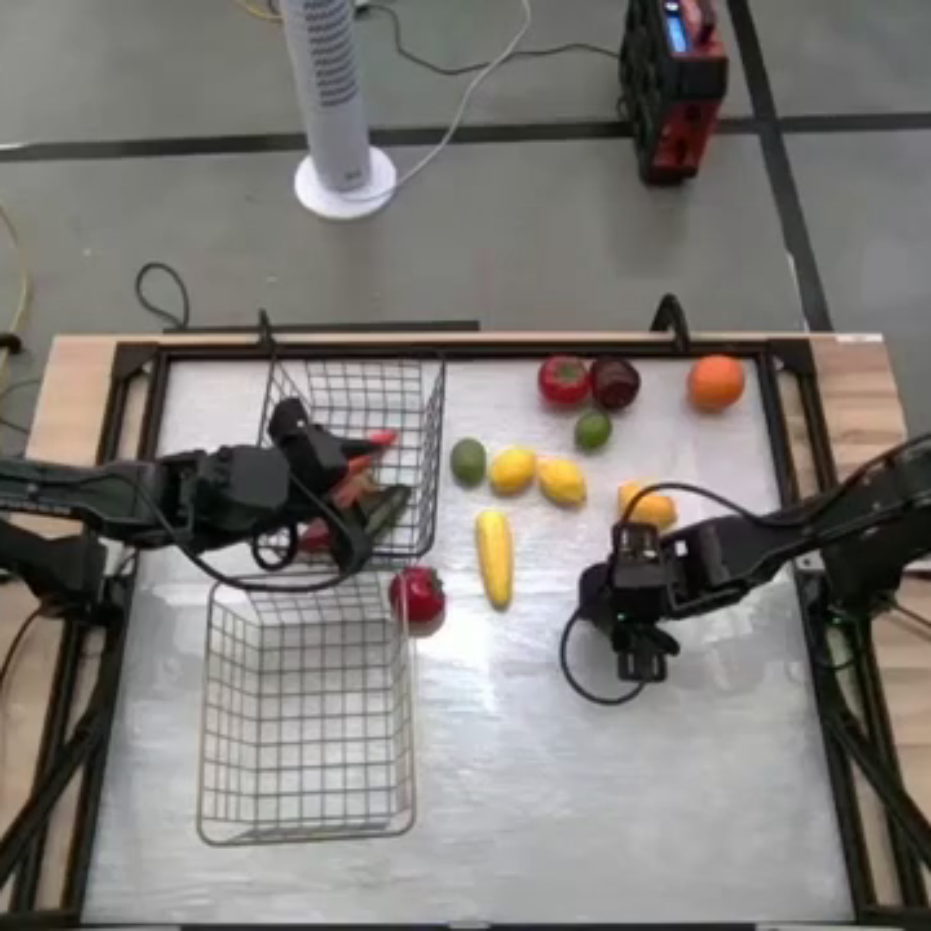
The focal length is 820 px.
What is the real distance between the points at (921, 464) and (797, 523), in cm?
11.1
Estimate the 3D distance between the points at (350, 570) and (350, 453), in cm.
13.3
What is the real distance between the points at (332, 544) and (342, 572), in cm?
3.0
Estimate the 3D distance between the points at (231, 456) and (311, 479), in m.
0.086
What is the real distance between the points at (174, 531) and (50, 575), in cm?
25.6
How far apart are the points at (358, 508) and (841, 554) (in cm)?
52.6
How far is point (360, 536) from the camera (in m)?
0.786
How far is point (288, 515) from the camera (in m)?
0.787
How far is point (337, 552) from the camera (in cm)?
80.0
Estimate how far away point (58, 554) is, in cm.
89.2
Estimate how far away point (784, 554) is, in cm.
75.2
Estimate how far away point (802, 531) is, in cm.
73.0
